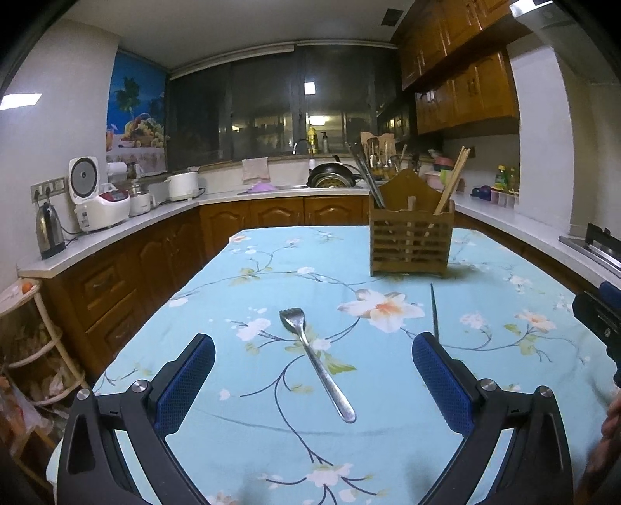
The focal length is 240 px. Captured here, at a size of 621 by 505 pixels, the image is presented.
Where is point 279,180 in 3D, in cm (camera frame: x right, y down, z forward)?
(-28.9, -69.3, 189.8)

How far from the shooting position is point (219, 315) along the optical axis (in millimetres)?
318

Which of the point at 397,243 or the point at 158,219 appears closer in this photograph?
the point at 397,243

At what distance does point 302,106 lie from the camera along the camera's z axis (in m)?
1.811

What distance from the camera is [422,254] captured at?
0.393 meters

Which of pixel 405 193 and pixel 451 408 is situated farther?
pixel 405 193

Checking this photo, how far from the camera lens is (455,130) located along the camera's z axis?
132.2 cm

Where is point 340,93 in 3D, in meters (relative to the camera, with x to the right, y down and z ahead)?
(0.235, -1.542, 1.761)

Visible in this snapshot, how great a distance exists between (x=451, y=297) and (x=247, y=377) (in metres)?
0.310

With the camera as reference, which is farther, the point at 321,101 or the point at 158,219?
the point at 321,101

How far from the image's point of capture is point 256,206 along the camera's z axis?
143.3 centimetres

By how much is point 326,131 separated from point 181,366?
2.181 metres

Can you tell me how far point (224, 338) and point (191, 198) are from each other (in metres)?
1.722

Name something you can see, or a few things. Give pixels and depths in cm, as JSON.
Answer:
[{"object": "metal fork", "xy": [316, 361], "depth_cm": 23.7}, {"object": "blue floral tablecloth", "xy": [272, 272], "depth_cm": 45.4}, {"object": "pan", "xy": [332, 168], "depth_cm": 147.7}]

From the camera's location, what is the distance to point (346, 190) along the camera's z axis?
139.4cm

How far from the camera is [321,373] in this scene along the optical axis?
0.721 ft

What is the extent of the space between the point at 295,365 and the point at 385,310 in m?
0.149

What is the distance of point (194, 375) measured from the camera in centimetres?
8.2
